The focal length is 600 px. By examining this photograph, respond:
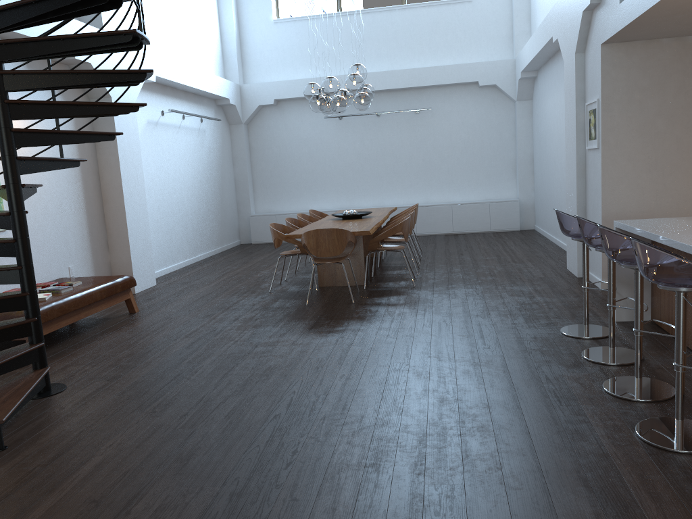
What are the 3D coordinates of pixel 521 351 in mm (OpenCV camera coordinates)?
(1317, 687, 4499)

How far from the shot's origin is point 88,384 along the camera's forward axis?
14.5ft

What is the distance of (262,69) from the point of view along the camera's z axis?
12.7m

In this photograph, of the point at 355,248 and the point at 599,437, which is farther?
the point at 355,248

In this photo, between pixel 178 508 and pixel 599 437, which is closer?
pixel 178 508

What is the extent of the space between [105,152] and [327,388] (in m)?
5.25

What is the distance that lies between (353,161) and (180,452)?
10.1 meters

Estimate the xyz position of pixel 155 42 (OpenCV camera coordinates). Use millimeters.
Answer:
(-3022, -3429, 9487)

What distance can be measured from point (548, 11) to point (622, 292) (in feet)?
21.0

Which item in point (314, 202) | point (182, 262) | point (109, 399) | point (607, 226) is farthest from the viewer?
point (314, 202)

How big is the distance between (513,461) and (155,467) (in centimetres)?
178

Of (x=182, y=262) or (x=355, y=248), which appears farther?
(x=182, y=262)

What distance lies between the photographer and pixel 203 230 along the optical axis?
36.4ft

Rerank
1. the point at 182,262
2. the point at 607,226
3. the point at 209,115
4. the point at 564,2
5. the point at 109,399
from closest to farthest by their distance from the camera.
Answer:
1. the point at 109,399
2. the point at 607,226
3. the point at 564,2
4. the point at 182,262
5. the point at 209,115

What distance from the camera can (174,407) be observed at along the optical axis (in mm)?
3851

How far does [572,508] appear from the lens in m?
2.45

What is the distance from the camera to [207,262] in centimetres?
1049

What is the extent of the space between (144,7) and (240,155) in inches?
159

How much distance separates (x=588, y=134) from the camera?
6.62m

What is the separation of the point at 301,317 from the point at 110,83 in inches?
111

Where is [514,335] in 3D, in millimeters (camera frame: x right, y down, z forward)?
(1381, 623, 4909)

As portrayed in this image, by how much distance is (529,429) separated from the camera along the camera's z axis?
3.19 metres

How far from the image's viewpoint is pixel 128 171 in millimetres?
7907
